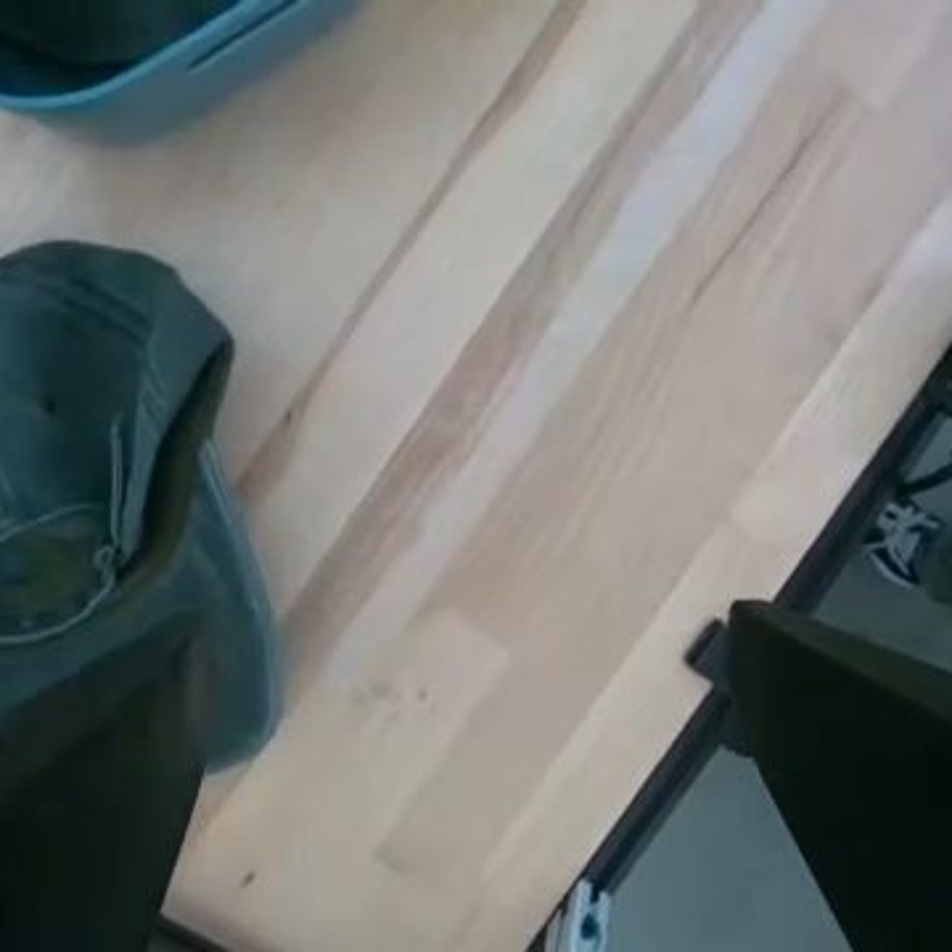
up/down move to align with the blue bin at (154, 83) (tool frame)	8 cm up
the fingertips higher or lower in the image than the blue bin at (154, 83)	lower
